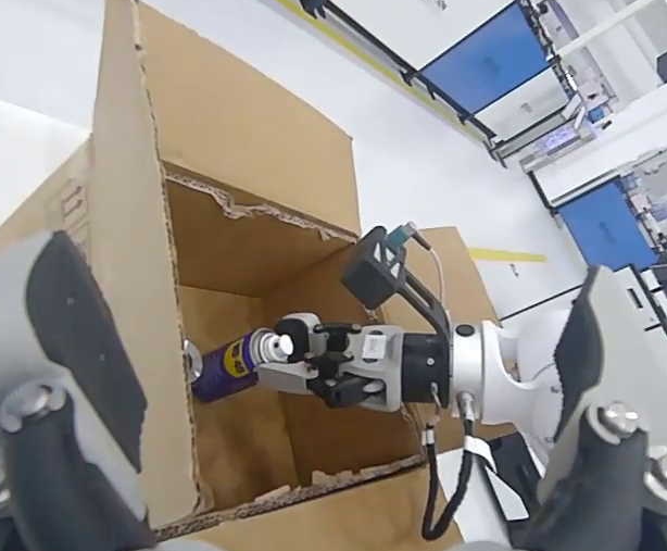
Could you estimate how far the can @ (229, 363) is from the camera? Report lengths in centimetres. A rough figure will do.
47 centimetres
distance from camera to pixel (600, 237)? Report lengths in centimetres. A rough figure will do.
684 centimetres
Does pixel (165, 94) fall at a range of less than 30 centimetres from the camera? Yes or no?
no
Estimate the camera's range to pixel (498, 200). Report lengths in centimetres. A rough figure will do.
495 centimetres
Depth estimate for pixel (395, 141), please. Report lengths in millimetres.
3339 millimetres
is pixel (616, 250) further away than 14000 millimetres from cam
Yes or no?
no
